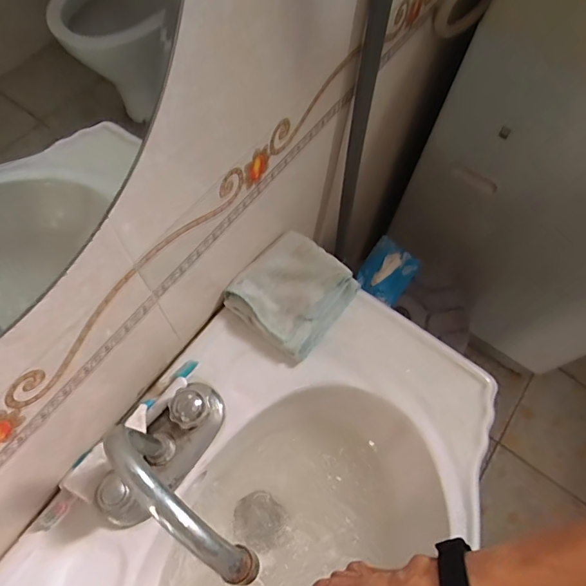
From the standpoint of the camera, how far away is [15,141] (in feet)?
5.457

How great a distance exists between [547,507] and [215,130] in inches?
49.77

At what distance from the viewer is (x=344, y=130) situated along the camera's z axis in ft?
1.783

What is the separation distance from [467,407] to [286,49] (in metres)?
0.417

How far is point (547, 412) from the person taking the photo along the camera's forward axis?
127.7 centimetres

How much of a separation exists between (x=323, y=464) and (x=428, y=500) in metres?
0.129

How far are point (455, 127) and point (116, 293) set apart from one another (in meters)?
0.675

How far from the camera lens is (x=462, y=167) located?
0.829 metres

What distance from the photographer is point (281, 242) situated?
1.817 feet

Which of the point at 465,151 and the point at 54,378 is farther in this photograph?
the point at 465,151

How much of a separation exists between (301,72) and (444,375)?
1.207 ft

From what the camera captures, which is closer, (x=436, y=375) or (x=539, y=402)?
(x=436, y=375)

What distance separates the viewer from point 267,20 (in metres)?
0.296

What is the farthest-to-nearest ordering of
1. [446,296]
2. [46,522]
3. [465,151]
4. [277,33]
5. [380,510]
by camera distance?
[446,296] → [465,151] → [380,510] → [46,522] → [277,33]

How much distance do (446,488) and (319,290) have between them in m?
0.263

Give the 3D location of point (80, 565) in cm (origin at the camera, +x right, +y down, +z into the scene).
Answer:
(-21.2, 27.2, 44.1)

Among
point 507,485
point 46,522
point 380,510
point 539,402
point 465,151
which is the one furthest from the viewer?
point 539,402

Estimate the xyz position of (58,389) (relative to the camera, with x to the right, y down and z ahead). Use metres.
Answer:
(-0.186, 0.077, 0.351)

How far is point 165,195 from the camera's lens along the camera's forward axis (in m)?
0.324

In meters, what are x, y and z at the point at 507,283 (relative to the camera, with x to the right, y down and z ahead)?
(0.505, -0.022, 1.041)

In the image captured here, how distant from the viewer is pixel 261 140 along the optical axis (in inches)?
15.68

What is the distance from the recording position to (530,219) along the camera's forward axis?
2.835 feet

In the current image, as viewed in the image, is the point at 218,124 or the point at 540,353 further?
the point at 540,353
